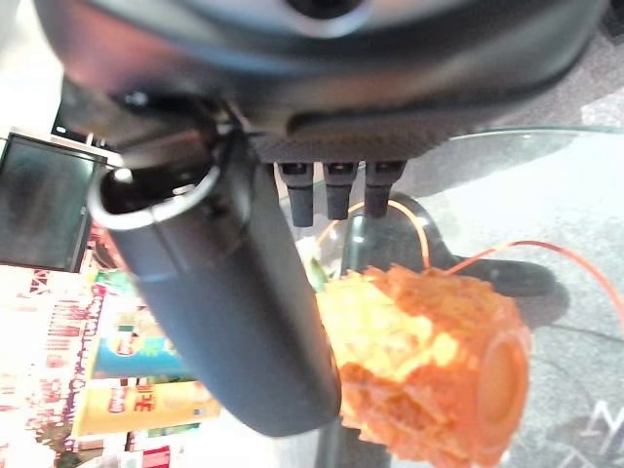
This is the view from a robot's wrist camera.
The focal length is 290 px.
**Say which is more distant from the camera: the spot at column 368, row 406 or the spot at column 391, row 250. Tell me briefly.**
Probably the spot at column 391, row 250.

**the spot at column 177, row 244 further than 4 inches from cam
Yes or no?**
no

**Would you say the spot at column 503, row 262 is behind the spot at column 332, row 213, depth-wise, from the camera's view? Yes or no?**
yes

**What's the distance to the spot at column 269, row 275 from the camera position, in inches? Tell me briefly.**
Maybe 2.7 inches.

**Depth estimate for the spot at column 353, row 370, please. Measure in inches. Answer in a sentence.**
It's about 5.8 inches away.

